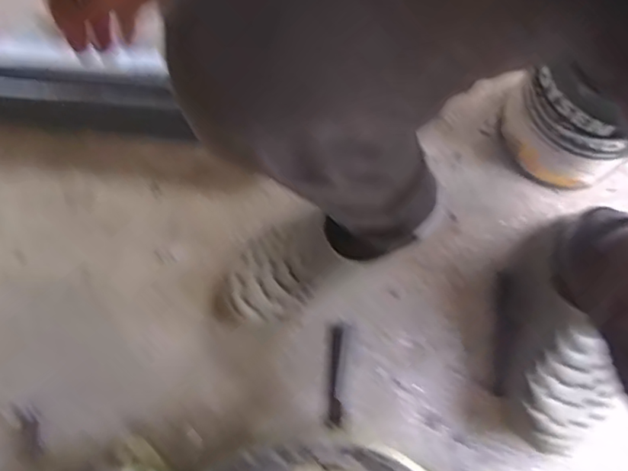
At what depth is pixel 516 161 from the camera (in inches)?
29.22

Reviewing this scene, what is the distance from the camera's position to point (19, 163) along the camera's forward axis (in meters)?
0.73

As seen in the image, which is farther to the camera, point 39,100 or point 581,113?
point 39,100

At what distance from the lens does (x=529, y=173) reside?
737 millimetres

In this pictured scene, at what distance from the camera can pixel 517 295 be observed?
0.70 m

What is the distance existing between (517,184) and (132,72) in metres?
0.51

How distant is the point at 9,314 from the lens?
2.267 feet

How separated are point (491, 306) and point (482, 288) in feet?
0.08

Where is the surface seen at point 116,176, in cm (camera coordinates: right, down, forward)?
(-26.0, -7.7, 74.8)

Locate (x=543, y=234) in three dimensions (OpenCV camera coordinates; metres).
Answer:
(0.288, -0.001, 0.713)

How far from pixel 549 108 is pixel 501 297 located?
0.757 ft

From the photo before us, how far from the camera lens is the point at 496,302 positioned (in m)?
0.70

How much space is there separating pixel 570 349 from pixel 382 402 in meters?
0.22

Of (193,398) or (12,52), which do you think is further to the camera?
(12,52)

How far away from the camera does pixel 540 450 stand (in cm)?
63.1

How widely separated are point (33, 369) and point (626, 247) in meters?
0.64

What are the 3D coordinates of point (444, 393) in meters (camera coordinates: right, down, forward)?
(0.153, 0.185, 0.666)

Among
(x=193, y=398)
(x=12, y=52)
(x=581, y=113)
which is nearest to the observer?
(x=581, y=113)

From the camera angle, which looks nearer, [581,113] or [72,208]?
[581,113]

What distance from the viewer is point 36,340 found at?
65.9cm

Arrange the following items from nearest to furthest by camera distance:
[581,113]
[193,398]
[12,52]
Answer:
[581,113] < [193,398] < [12,52]

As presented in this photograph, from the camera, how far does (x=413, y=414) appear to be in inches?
26.06

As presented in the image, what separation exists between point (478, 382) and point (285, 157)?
1.583 feet
